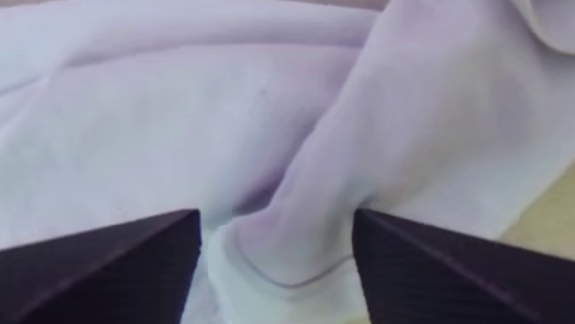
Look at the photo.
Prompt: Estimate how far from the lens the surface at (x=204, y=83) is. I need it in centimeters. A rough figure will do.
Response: 14 cm.

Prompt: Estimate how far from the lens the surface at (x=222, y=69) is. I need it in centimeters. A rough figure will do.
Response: 14 cm.

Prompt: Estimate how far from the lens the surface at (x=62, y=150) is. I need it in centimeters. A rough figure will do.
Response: 14 cm.

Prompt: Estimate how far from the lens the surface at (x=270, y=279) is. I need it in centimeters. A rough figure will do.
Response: 13 cm.

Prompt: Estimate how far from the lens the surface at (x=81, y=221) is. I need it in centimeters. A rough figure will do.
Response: 15 cm.

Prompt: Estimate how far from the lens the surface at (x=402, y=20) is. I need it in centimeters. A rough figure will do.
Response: 12 cm.

